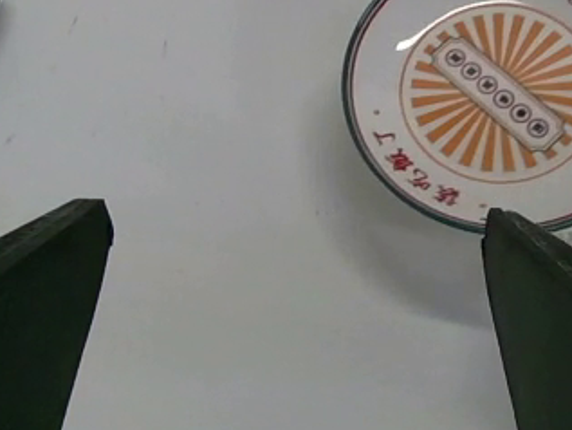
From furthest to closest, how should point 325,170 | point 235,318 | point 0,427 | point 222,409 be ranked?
point 325,170, point 235,318, point 222,409, point 0,427

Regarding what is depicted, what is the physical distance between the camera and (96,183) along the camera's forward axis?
1.444ft

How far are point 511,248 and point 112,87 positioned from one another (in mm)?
391

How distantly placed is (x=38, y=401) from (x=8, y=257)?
27mm

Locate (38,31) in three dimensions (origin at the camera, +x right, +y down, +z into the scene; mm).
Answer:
(-164, -122, 468)

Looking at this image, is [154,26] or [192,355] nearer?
[192,355]

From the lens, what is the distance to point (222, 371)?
1.389 ft

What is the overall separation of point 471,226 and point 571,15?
0.154 m

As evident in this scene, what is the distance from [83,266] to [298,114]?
0.401 meters

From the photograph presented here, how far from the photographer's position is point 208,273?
0.446 meters

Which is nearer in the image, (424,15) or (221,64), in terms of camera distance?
(424,15)

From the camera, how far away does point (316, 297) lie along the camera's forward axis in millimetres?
471

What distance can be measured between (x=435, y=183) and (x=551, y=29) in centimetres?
12.8

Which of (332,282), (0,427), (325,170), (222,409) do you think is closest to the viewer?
(0,427)

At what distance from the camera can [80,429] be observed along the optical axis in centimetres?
37.9

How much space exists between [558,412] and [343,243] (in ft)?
1.293

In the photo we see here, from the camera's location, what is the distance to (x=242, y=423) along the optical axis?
415 millimetres

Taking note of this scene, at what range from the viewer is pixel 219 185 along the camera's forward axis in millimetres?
476

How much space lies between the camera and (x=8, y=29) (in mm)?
458

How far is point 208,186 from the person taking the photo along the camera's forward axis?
0.472 m

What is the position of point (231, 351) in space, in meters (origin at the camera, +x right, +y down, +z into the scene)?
(-0.032, 0.080, 0.431)

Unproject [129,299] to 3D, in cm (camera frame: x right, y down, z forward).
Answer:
(-9.0, 4.7, 41.8)

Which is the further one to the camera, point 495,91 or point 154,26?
point 154,26
